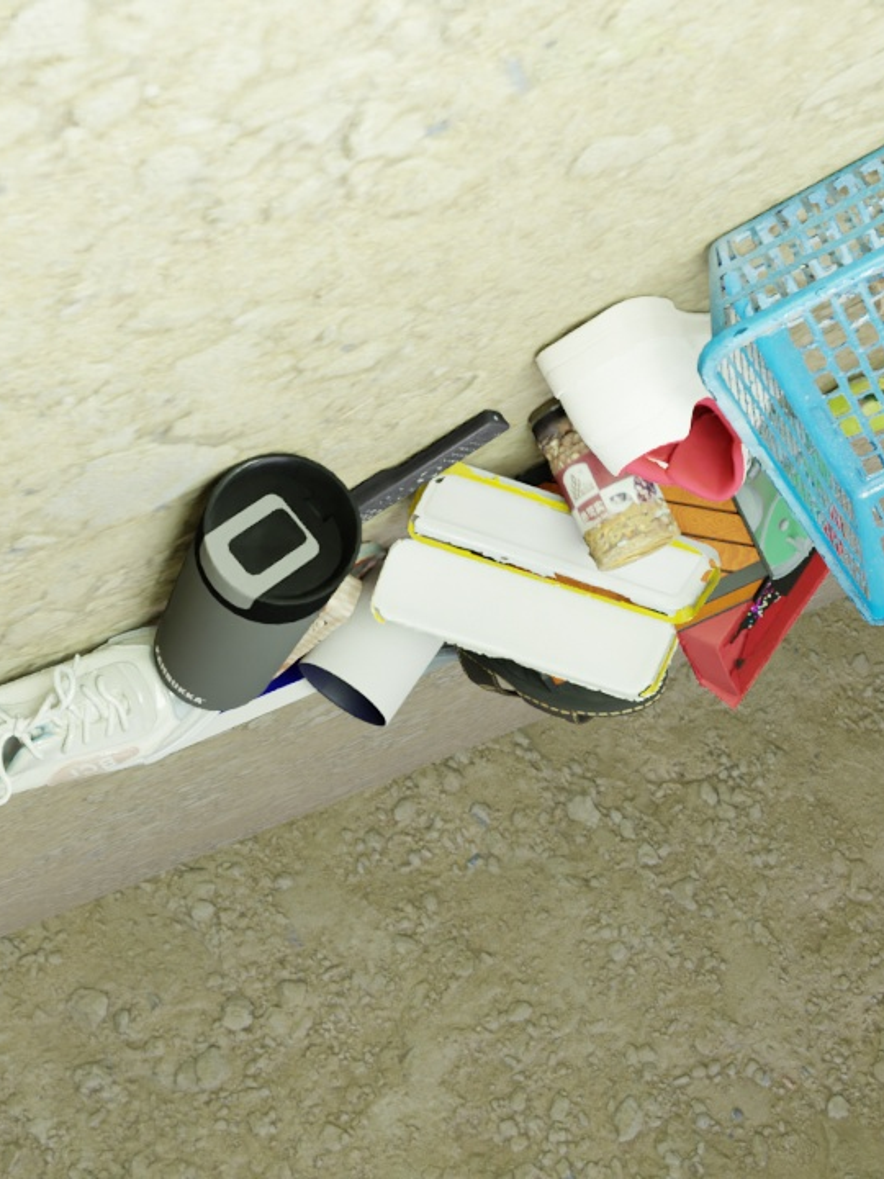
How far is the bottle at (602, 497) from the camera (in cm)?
92.1
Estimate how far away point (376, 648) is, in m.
1.085
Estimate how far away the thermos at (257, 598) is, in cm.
87.6
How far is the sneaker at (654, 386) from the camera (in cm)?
87.4
